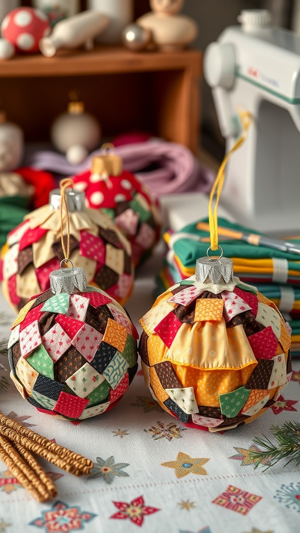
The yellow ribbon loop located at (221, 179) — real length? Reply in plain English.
At full length, the yellow ribbon loop located at (221, 179) measures close to 7.9 centimetres.

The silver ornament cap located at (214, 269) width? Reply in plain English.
The real-world width of the silver ornament cap located at (214, 269) is close to 1.9 centimetres.

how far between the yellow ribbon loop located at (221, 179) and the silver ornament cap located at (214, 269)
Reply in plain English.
As the crow flies, the yellow ribbon loop located at (221, 179) to the silver ornament cap located at (214, 269) is 8.1 centimetres.

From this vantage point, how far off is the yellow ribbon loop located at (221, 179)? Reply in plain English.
From where the picture was taken, the yellow ribbon loop located at (221, 179) is about 57.3 centimetres away.

